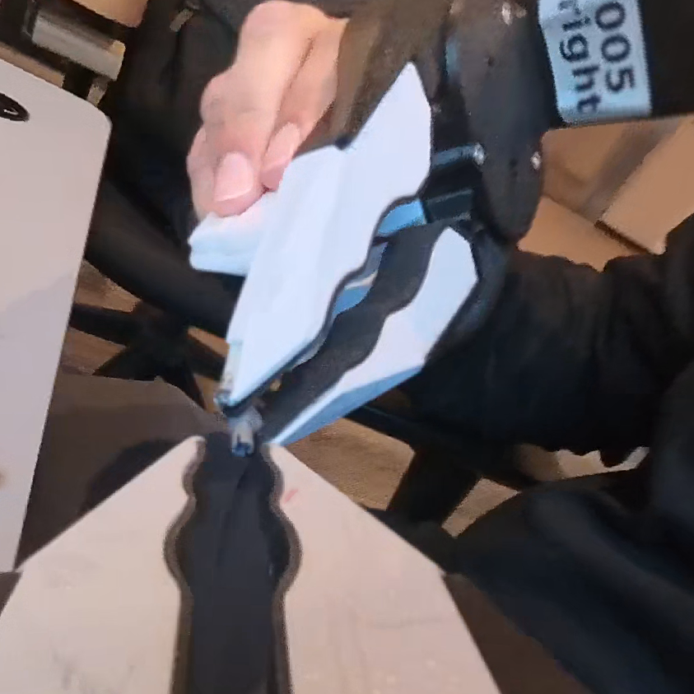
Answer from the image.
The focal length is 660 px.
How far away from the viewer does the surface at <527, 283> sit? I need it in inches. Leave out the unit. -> 15.9
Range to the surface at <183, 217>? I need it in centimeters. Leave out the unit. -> 93.5
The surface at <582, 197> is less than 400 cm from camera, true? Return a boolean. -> false
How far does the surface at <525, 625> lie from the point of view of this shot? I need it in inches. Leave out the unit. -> 9.8
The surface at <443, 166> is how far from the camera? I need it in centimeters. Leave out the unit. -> 22.1
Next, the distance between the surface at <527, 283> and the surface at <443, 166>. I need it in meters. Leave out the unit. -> 0.197
